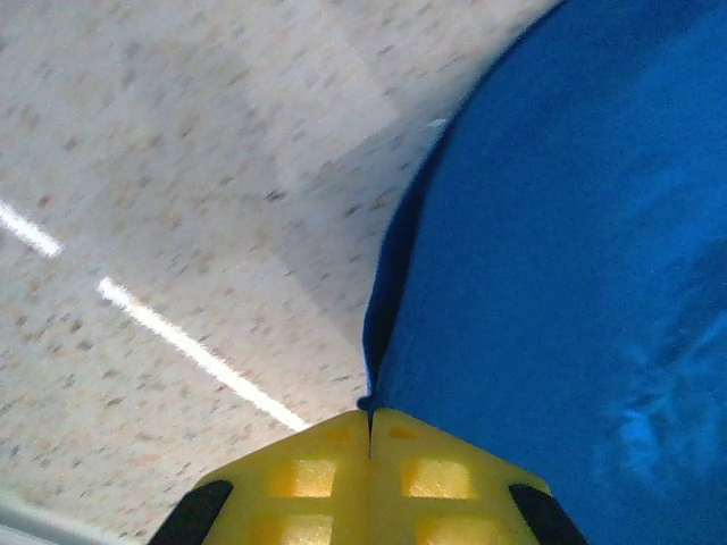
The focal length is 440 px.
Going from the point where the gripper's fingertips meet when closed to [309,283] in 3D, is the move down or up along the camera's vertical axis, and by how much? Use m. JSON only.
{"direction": "up", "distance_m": 0.030}

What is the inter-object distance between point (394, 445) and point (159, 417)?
4.52 inches

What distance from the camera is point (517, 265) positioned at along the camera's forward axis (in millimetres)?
176

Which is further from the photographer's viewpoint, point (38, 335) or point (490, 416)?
point (490, 416)

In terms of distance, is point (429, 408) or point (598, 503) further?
point (598, 503)

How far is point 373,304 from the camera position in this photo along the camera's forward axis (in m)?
0.162

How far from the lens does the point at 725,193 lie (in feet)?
0.639

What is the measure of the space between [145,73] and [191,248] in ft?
0.166

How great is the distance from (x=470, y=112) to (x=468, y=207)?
0.107 feet

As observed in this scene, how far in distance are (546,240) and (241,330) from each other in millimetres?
123

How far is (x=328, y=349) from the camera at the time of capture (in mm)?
169

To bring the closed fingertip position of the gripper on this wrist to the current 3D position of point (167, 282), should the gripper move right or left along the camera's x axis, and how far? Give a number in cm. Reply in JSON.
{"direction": "left", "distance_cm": 6.3}

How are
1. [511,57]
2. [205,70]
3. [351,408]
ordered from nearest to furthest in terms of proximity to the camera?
[205,70]
[511,57]
[351,408]

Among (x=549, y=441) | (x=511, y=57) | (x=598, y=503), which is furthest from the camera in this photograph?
(x=598, y=503)

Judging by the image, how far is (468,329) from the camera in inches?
7.06

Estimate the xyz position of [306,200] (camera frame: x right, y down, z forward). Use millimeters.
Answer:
(-19, -23, 145)

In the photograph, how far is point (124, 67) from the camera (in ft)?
0.379

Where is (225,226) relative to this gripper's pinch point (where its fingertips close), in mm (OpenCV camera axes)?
(-45, -49, 46)

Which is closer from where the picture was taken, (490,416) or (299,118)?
(299,118)

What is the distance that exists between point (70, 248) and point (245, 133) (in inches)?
2.39

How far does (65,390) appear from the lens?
0.141m

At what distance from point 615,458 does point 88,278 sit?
254 millimetres

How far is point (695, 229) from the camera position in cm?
19.7

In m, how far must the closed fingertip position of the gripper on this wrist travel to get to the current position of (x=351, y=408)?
0.093

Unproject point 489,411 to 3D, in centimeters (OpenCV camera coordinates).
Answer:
(5.6, 6.2, 19.6)

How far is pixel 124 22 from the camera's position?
0.368ft

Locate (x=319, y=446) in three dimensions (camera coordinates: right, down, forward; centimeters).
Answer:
(-0.7, 2.9, 7.4)
